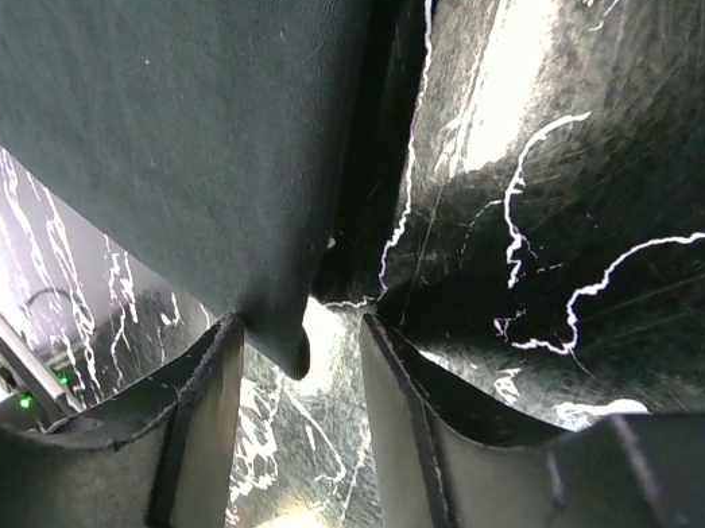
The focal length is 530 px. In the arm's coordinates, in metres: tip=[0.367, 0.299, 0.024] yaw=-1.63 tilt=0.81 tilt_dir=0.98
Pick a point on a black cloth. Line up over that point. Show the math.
Black cloth: at (171, 66)
Going straight down, the gripper lands at: (334, 301)
Error right in the picture ~ -0.050 m
Error up in the picture ~ 0.064 m
Picture right, in the arm's axes = (cos(yaw), sin(yaw)) = (cos(-1.63), sin(-1.63)) = (-0.059, -0.998)
Picture up, in the arm's axes = (-sin(yaw), cos(yaw)) = (0.998, -0.059)
Move = error right * picture right + error up * picture up = -0.050 * (-0.059, -0.998) + 0.064 * (0.998, -0.059) = (0.067, 0.046) m
Target = tip + move = (0.367, 0.299) + (0.067, 0.046) = (0.434, 0.345) m
Distance to move = sqrt(0.067**2 + 0.046**2) = 0.081 m
Lined up to begin with (within 0.02 m)? 0.081 >= 0.02, so no
